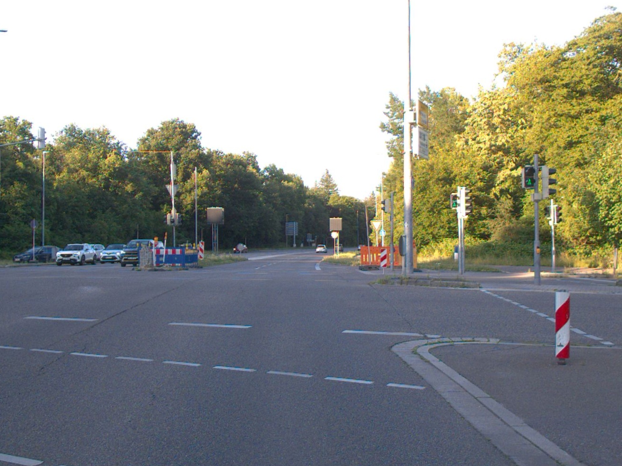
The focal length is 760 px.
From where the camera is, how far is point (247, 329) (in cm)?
1200

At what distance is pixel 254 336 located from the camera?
36.8 ft

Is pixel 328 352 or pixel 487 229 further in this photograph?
pixel 487 229

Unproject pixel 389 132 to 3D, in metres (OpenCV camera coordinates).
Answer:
(8.22, -10.05, 79.89)

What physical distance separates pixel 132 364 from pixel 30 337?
9.99ft

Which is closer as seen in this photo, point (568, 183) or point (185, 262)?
point (185, 262)

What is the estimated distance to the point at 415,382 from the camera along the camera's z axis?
786 centimetres

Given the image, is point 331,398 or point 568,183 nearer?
point 331,398

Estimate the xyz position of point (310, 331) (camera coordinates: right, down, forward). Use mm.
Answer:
(-19, 1450, 11796)

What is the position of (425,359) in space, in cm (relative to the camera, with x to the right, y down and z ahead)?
(140, 149, 941)

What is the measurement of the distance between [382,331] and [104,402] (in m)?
5.67

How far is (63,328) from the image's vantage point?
40.4ft

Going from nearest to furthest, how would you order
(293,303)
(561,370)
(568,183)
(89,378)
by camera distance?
1. (89,378)
2. (561,370)
3. (293,303)
4. (568,183)

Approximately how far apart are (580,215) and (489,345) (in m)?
36.7

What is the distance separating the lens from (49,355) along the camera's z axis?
9493 millimetres

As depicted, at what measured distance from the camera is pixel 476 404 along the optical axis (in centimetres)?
706

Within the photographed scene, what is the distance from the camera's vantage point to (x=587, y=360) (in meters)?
8.80

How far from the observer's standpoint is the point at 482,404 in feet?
23.0

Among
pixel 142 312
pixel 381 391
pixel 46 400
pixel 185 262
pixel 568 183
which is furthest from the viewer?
pixel 568 183

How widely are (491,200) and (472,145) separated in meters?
4.95

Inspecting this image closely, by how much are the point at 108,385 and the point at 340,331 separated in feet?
16.0

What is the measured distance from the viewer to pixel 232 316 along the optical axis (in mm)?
13897

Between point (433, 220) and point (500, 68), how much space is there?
18.3 metres
